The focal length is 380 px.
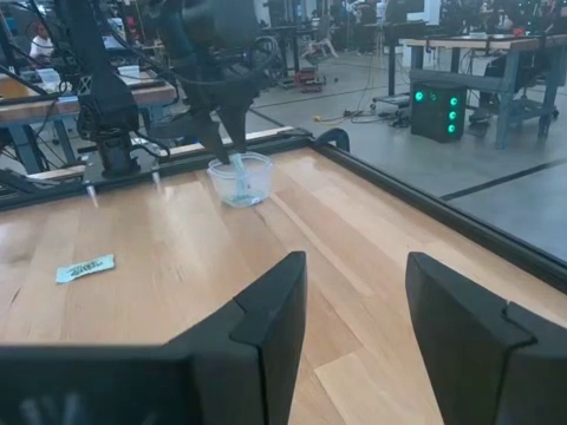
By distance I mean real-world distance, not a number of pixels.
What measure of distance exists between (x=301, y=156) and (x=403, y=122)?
3266mm

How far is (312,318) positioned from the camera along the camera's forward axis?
34.5 centimetres

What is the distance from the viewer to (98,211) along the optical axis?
2.035ft

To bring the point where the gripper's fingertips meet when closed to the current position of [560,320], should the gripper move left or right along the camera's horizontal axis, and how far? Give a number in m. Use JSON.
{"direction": "right", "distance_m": 0.213}

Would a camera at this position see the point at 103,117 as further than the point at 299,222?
Yes

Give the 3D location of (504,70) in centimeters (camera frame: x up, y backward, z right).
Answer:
(117.3, -296.4, 182.4)

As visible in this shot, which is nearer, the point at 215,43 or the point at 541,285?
the point at 541,285

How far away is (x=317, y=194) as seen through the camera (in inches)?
23.30

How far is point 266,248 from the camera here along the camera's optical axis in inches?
18.21

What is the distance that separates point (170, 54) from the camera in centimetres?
49.5

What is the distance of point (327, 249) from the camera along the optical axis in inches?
17.48

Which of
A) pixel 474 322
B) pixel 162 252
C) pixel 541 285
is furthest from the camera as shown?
pixel 162 252

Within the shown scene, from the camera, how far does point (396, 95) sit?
4.07 meters

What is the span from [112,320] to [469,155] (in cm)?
308.0

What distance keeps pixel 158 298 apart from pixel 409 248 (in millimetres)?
275

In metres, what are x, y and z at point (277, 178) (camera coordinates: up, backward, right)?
(0.058, -0.666, -0.009)

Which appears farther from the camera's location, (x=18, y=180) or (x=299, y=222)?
(x=18, y=180)

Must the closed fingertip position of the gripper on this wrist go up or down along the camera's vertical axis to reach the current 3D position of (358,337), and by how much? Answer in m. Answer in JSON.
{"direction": "down", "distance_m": 0.087}

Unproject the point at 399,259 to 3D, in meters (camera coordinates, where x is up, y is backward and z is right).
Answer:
(-0.051, -0.410, 0.128)

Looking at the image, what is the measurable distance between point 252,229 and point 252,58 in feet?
0.71

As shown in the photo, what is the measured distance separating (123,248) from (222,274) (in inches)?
6.27

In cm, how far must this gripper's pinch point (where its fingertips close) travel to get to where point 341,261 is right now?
31.8

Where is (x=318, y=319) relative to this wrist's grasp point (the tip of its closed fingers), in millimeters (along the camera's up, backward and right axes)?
(-78, -235, 11)

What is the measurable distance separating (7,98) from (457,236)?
1919 mm

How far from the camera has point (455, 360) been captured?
72 mm

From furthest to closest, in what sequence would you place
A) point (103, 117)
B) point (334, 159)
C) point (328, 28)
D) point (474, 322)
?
1. point (328, 28)
2. point (334, 159)
3. point (103, 117)
4. point (474, 322)

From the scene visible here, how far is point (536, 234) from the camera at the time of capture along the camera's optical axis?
1852 millimetres
